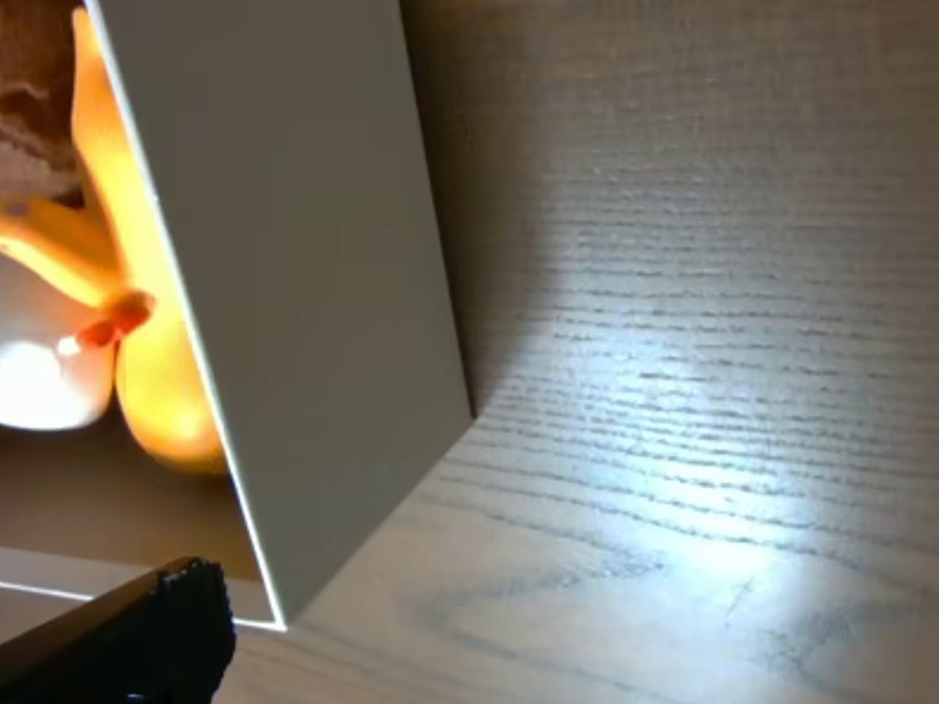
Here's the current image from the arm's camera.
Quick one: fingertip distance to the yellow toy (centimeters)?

~18.1 centimeters

